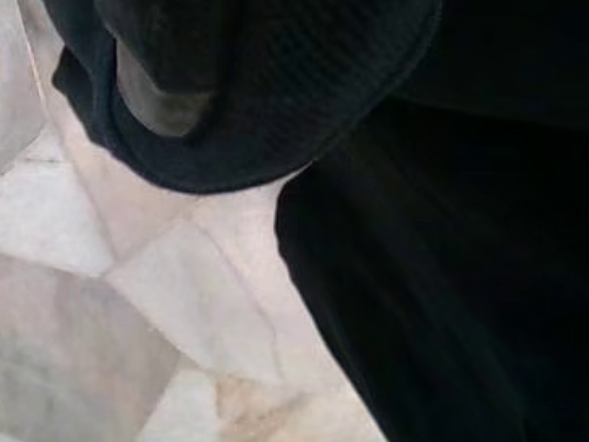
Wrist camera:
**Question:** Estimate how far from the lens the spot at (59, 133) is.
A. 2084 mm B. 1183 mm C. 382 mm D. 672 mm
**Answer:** D

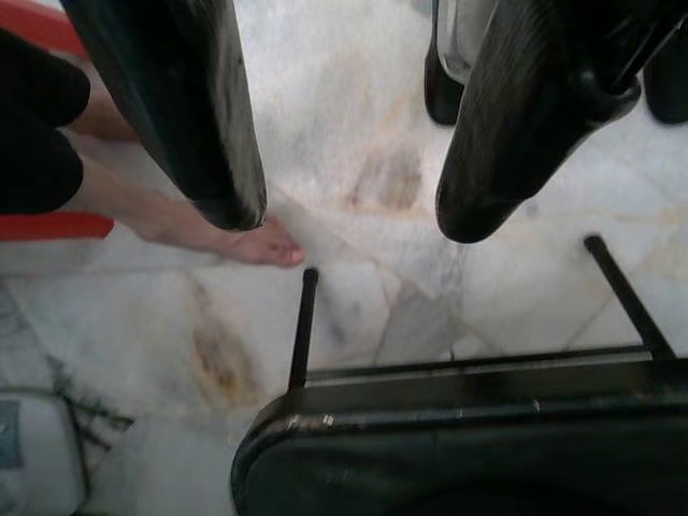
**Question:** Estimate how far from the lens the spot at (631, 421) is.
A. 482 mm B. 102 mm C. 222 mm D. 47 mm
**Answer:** C

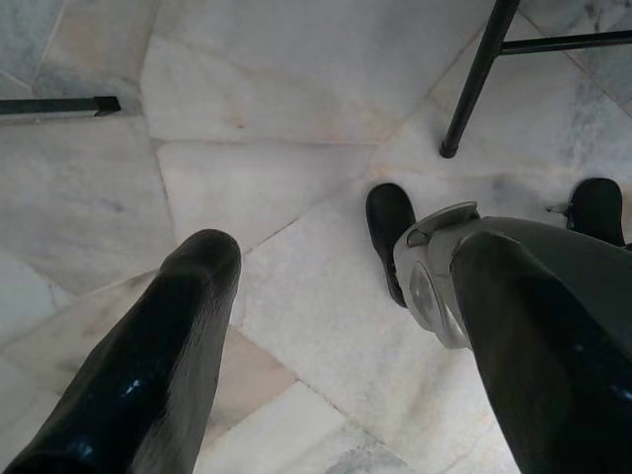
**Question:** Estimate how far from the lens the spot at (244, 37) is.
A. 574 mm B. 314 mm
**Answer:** A

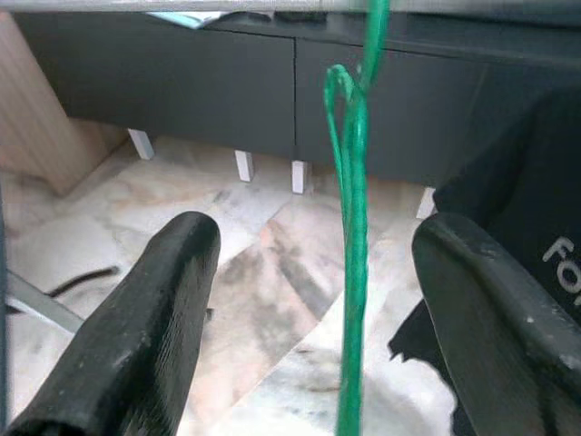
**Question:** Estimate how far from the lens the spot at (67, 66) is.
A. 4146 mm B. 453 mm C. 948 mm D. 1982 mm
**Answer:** C

